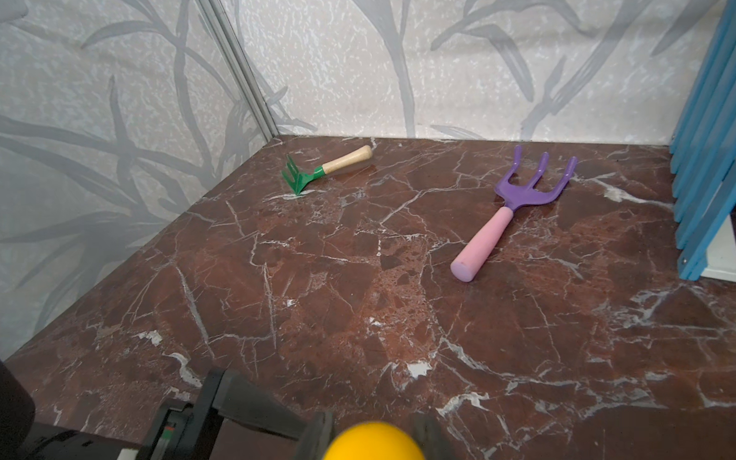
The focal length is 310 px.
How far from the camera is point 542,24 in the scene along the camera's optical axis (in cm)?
41.7

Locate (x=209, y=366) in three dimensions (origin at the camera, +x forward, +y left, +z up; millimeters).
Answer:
(339, 174, -140)

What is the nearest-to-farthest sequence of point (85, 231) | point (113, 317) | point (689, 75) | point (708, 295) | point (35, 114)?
1. point (708, 295)
2. point (689, 75)
3. point (113, 317)
4. point (35, 114)
5. point (85, 231)

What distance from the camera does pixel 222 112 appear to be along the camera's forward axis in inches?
28.45

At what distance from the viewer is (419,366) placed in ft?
0.906

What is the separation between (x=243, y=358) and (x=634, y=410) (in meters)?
0.343

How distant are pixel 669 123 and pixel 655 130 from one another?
14 mm

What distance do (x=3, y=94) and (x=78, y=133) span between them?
0.087 metres

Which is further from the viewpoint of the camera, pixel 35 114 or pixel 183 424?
pixel 35 114

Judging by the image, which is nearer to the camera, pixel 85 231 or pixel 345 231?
pixel 345 231

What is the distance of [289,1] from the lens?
582 mm

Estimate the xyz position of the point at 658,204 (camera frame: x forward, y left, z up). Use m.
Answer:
(0.330, -0.308, 0.024)

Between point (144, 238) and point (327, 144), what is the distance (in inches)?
15.91

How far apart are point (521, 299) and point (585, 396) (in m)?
0.089

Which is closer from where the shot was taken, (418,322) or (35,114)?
(418,322)

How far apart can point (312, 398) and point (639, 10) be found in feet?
1.730

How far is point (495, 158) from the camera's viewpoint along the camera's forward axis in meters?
0.466

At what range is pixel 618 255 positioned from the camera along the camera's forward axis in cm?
30.1

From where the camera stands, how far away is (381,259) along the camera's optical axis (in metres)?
0.384

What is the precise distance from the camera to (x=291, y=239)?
18.11 inches

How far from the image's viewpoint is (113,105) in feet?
1.859

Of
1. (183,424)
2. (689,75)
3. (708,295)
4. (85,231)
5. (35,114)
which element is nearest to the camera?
(183,424)

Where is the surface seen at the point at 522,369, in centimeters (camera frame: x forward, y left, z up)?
(25.1, -12.7, -10.7)
